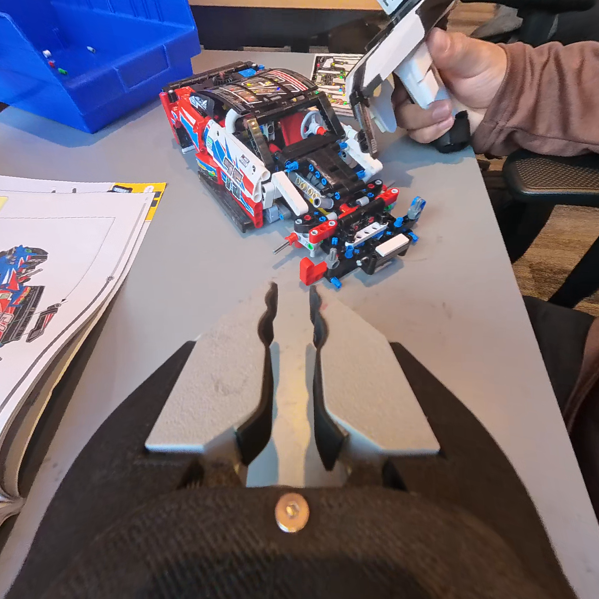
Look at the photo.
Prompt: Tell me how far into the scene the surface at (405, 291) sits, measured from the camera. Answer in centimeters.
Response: ~21.2 cm.

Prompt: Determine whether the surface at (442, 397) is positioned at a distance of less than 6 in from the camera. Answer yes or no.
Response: Yes.

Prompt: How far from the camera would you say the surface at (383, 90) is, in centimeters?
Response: ~25.9 cm.

